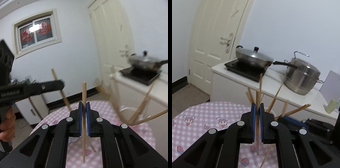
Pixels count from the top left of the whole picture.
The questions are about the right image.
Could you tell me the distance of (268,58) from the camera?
760 millimetres

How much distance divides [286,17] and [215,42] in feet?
2.931

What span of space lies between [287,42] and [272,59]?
10.86 inches

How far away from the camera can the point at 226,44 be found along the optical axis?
98.8 cm

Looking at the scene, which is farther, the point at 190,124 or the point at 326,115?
the point at 326,115

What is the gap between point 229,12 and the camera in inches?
31.93

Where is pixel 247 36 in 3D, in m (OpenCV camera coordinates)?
(-0.092, -0.513, 0.897)

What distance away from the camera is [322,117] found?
51.6 centimetres

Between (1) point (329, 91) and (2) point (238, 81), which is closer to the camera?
(2) point (238, 81)

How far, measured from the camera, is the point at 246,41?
3.024 ft

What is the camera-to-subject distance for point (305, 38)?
2.469 ft

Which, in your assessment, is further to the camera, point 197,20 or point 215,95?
point 197,20

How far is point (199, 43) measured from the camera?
107.4 cm

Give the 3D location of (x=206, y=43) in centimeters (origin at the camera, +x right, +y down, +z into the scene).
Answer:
(-69.2, -56.2, 104.6)

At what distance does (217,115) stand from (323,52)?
1.082 metres

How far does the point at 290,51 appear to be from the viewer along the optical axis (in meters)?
0.851
